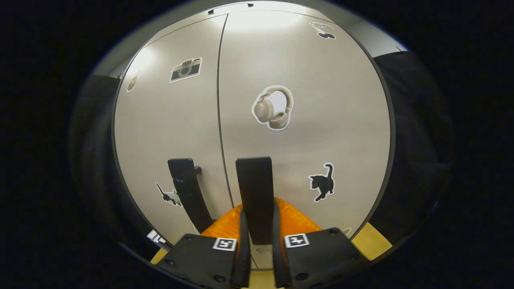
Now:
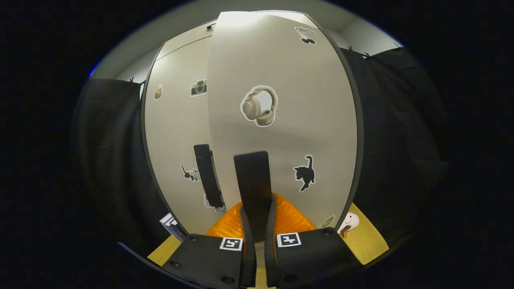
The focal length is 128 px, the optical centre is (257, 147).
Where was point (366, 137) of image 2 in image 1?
hidden
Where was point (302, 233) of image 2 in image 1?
on the gripper
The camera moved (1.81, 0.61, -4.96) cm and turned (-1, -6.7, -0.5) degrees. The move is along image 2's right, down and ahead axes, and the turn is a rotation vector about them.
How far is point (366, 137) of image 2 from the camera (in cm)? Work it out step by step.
Match in image 1: hidden, so can't triangulate
Depth ≈ 46.6 cm
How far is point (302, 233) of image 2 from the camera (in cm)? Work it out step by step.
Match in image 1: it moves with the camera, so can't triangulate
Depth ≈ 6.1 cm
